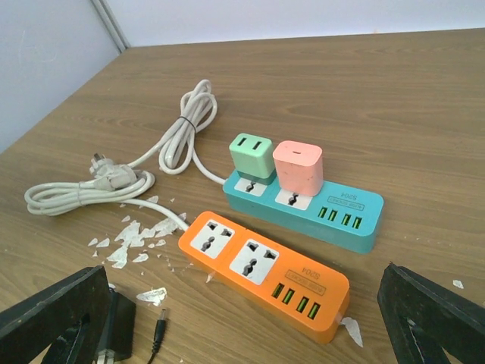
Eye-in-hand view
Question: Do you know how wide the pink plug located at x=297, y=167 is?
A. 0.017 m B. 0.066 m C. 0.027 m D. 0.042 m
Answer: D.

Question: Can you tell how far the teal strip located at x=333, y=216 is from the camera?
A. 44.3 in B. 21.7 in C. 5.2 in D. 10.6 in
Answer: D.

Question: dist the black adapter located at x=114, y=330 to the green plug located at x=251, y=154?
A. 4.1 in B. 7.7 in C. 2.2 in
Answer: B.

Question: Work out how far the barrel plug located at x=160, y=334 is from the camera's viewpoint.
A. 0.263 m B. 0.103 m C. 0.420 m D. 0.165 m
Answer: A.

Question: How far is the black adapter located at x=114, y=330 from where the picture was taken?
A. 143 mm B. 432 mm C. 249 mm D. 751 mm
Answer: C.

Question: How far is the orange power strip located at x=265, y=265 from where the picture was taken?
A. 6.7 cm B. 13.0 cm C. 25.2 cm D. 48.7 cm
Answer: C.

